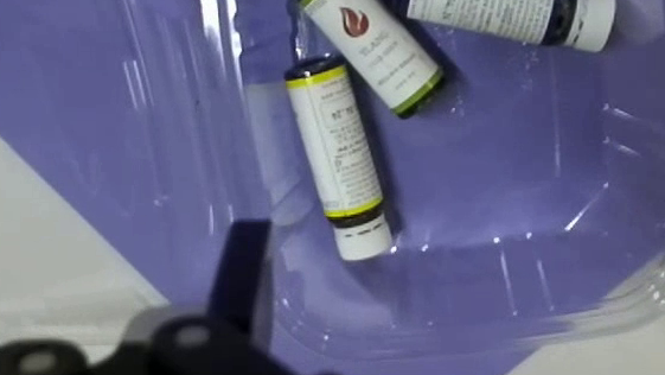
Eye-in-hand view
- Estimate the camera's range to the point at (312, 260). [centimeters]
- 37.5 centimeters
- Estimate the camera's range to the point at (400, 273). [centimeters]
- 37.3 centimeters
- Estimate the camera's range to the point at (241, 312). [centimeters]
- 12.6 centimeters
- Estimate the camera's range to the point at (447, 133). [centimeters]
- 35.1 centimeters
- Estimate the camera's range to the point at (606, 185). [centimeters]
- 35.2 centimeters
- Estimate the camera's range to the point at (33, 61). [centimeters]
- 36.0 centimeters
